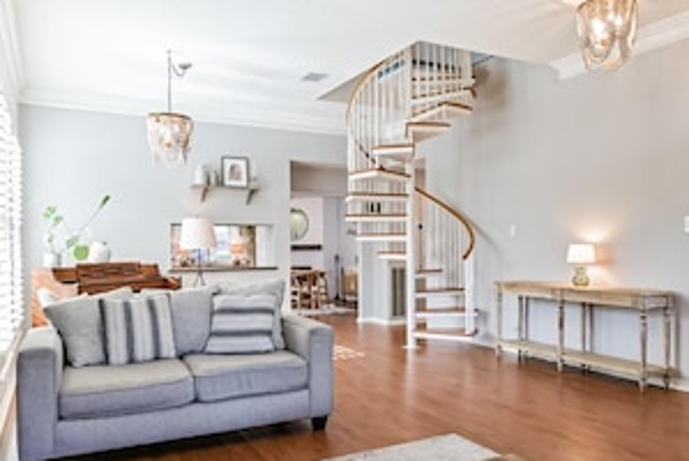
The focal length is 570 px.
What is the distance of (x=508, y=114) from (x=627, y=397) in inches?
121

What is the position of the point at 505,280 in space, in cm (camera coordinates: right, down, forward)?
(170, 52, 591)

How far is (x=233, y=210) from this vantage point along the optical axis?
23.6 ft

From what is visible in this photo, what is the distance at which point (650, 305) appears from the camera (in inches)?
169

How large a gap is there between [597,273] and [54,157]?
5.67m

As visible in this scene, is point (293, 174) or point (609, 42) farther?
point (293, 174)

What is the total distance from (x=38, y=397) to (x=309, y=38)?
3.25 metres

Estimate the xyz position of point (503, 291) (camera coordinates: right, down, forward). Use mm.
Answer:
(1570, 599, 5544)

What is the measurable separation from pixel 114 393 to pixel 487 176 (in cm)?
447

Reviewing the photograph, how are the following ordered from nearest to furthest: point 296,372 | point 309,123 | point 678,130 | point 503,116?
point 296,372 → point 678,130 → point 503,116 → point 309,123

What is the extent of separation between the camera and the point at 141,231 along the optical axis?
22.1 feet

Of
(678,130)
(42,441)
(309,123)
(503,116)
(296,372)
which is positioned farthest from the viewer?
(309,123)

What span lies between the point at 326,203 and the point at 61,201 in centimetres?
541

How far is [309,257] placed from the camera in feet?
36.4

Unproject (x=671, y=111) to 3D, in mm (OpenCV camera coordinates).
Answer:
(2538, -912, 4351)

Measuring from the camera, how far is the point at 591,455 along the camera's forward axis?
9.80 ft

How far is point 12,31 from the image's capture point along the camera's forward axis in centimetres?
456

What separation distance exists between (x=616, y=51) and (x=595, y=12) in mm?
484

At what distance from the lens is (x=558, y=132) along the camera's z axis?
5.34m

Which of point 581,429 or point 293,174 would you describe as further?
point 293,174

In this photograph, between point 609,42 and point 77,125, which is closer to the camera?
point 609,42

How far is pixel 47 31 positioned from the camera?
464 cm

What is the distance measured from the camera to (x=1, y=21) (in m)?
4.05
